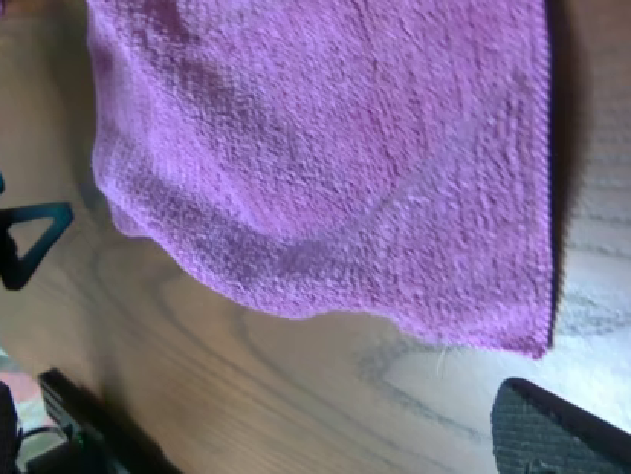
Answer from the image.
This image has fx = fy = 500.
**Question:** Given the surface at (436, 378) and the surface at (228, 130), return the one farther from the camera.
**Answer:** The surface at (228, 130)

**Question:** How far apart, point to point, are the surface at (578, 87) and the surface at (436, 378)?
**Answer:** 4.5 inches

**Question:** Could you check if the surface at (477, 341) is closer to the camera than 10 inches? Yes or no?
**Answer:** Yes

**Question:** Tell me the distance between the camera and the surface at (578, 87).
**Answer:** 5.6 inches

